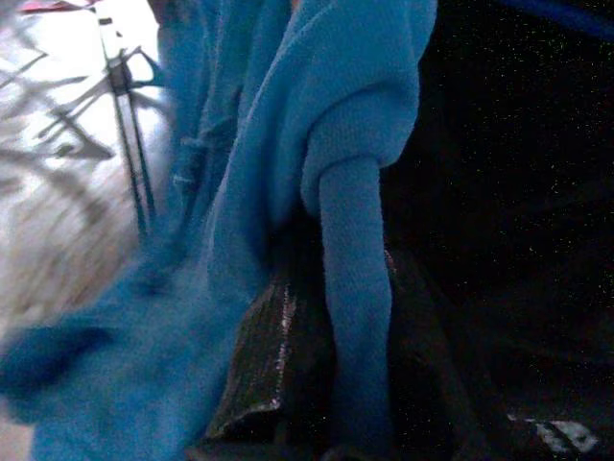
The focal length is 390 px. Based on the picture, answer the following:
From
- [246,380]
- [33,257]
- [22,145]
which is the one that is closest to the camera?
[246,380]

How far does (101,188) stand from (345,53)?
1.090 meters

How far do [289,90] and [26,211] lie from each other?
112.2cm

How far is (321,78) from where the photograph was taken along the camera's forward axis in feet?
0.218

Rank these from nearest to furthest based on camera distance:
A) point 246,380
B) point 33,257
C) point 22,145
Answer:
point 246,380
point 33,257
point 22,145

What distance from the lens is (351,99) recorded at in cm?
6.8

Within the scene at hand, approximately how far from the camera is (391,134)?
67 millimetres

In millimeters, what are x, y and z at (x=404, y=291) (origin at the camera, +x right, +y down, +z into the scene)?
(15, 10, 62)

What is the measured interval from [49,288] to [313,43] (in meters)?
0.966

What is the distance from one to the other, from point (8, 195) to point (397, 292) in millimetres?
1208

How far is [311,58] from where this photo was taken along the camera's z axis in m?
0.066

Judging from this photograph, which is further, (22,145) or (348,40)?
(22,145)

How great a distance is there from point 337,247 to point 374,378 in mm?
20

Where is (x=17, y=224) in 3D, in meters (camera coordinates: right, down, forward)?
(-0.697, -0.008, 0.932)

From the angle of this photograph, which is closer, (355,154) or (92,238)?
(355,154)

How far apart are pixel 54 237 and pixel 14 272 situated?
0.347ft

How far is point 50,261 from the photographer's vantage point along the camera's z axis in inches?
34.44

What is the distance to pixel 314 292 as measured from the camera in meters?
0.063

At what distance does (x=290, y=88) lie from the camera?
0.231ft

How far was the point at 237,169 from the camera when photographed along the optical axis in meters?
0.080

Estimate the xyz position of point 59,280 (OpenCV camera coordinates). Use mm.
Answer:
(-542, 117, 848)

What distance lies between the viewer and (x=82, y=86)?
97.7 cm

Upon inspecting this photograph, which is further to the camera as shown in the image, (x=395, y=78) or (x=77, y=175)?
(x=77, y=175)
